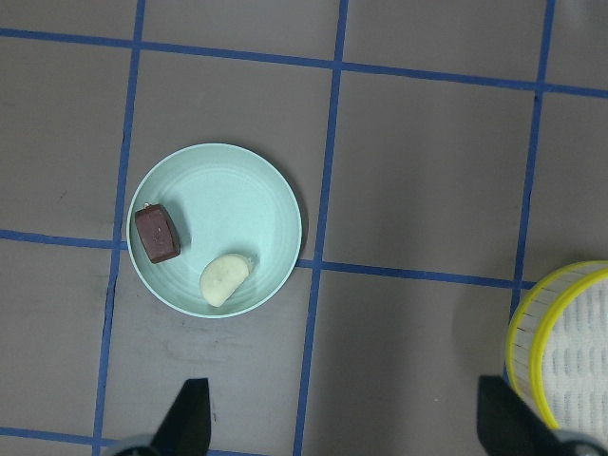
**Tell me the distance from the viewpoint to pixel (189,371).**
Approximately 53.0 cm.

**Tell me the distance from the viewpoint to pixel (533,119).**
Approximately 53.0 cm.

**Tell me the distance from the viewpoint to pixel (563,170).**
Approximately 53.0 cm.

**Tell me the distance from the viewpoint to pixel (356,304).**
Approximately 53.0 cm.

